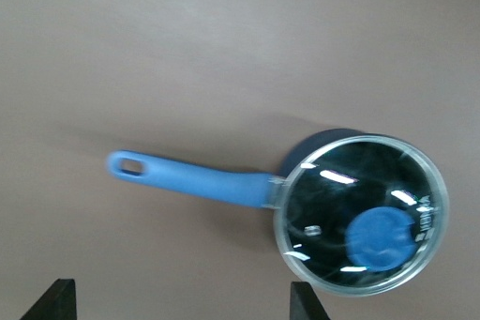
- After a horizontal flip of the picture, would the lid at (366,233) sit further to the right or left than the pot handle?
= left
- If a vertical crop line were drawn between the lid and the pot handle, which side, right or left, should you keep to retain the pot handle?
= left
